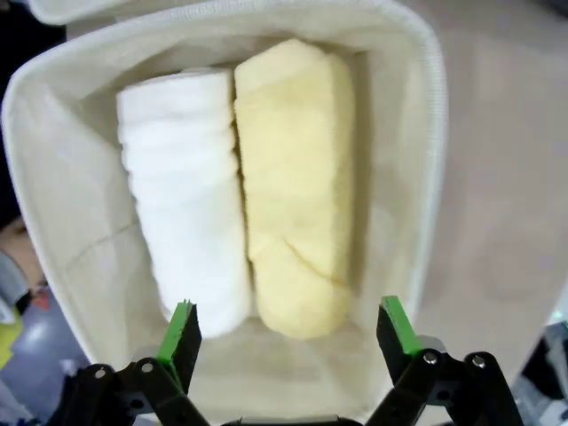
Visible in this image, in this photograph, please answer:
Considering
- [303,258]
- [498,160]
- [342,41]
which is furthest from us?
[498,160]

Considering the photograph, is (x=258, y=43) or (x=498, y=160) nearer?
(x=258, y=43)

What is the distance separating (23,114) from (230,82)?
13.6cm

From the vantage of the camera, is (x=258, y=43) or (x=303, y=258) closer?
(x=258, y=43)

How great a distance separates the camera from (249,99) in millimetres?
191

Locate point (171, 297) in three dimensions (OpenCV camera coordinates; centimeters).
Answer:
(-9.0, 6.4, 24.3)

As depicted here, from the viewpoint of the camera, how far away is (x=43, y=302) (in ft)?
4.434

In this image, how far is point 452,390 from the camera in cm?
8.7

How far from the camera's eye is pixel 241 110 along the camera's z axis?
0.198 metres

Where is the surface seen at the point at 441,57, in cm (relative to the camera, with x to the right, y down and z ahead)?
(13.4, -13.7, 22.6)

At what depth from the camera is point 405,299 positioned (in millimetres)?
166

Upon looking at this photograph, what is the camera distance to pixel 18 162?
136 millimetres

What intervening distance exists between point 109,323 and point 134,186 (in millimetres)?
115

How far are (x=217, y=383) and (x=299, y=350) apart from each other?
0.087m

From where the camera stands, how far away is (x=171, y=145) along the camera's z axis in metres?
0.195

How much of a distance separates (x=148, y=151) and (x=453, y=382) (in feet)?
0.678

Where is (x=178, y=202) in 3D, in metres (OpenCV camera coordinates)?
(-0.071, -0.010, 0.211)

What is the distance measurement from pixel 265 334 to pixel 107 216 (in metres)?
0.194

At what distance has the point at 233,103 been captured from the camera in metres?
0.205

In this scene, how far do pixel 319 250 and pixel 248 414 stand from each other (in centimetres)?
15.1

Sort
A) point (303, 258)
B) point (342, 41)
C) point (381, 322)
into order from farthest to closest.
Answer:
1. point (303, 258)
2. point (342, 41)
3. point (381, 322)

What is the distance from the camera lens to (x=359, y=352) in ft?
0.928
